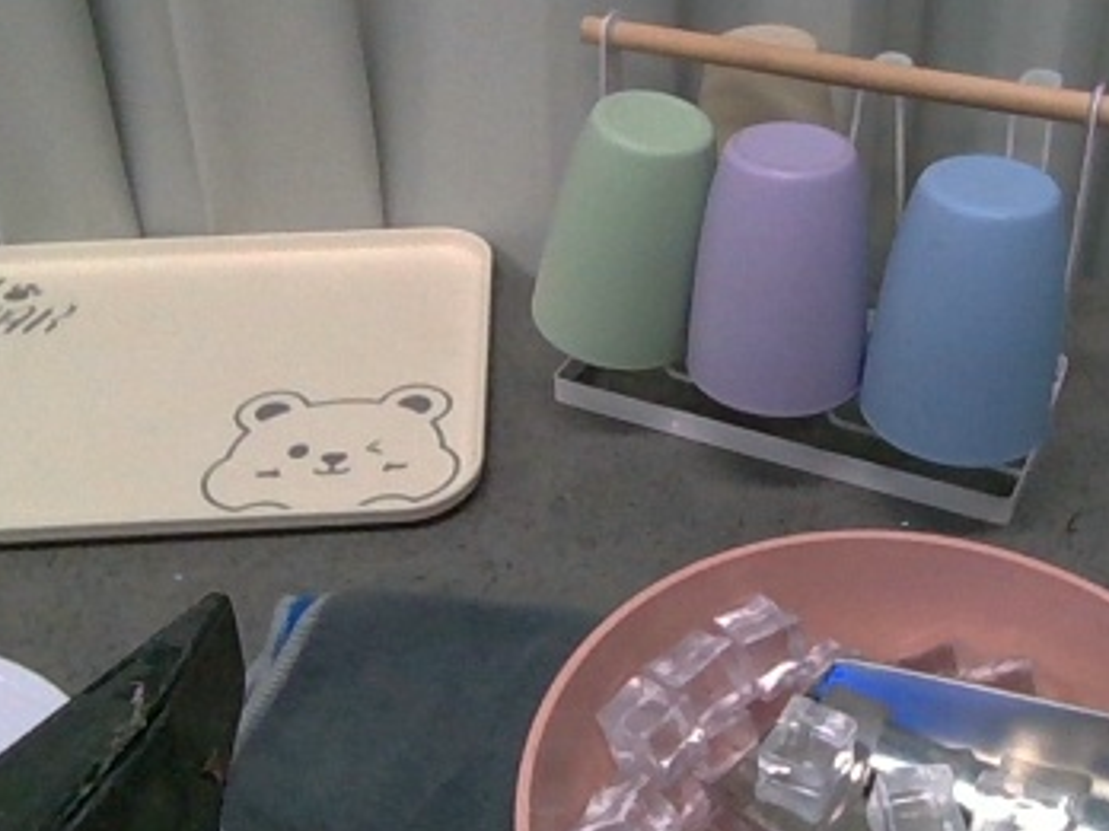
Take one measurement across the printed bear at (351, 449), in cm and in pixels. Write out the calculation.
Actual size: about 10.4 cm
Endpoints: (223, 455), (442, 445)
Size in the image = sqrt((442 - 223)^2 + (455 - 445)^2) = 219 px
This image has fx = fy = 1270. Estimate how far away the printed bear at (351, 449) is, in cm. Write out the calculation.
Distance = focal length * actual size / size in the image = 1270 * 10.4 / 219 = 60.3 cm
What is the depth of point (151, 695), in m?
0.084
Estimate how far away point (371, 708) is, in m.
0.449
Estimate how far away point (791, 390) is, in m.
0.530
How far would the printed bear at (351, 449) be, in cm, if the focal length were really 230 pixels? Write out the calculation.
Distance = focal length * actual size / size in the image = 230 * 10.4 / 219 = 10.9 cm
